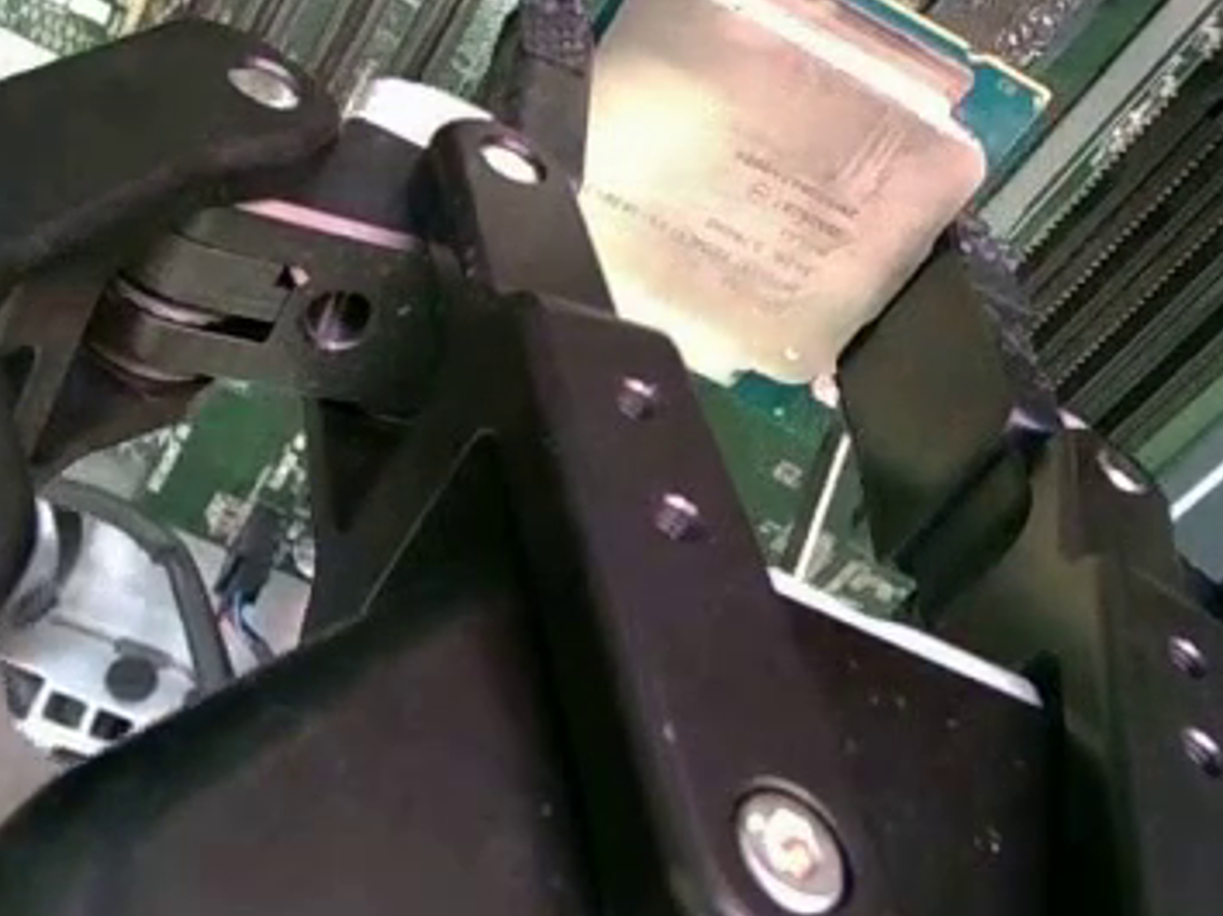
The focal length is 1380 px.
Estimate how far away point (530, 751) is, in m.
0.068
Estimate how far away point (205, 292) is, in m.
0.099
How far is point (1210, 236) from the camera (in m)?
0.199
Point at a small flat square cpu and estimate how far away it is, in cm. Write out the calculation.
Pixel: (789, 119)
Endpoints: (591, 68), (921, 256)
Size in pixels = √((921 − 591)² + (256 − 68)²) = 380 px
Actual size ≈ 4.2 cm
Depth = focal length × actual size ÷ size in pixels = 1380 × 4.2 ÷ 380 = 15.3 cm
